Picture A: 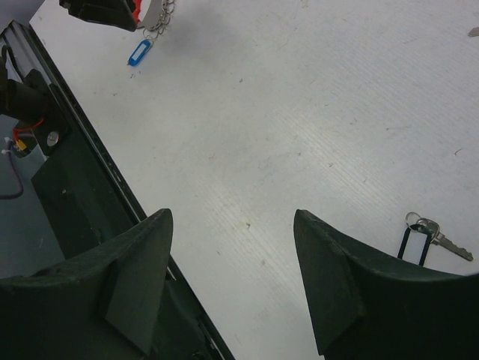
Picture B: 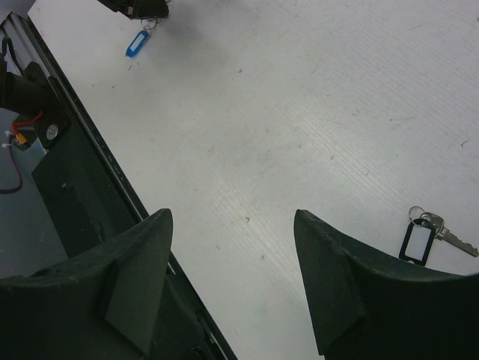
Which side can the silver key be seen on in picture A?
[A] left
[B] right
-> B
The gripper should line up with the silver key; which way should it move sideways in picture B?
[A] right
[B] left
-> A
